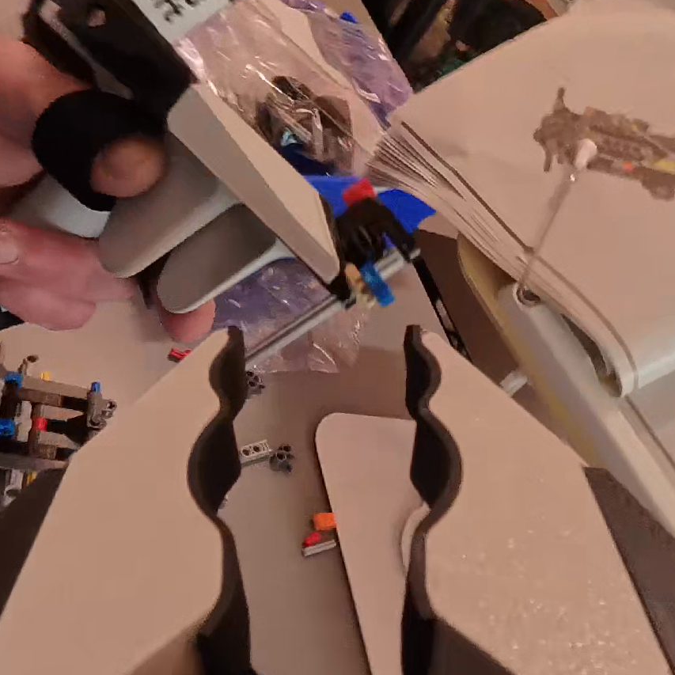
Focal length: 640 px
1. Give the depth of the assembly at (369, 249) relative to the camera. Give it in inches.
6.6 in
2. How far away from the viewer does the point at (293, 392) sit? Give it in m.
0.436 m
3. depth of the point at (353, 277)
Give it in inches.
6.5 in
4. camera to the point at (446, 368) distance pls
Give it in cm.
11.6 cm
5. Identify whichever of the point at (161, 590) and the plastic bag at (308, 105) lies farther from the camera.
The plastic bag at (308, 105)
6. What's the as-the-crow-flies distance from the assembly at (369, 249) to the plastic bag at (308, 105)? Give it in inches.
11.3 in
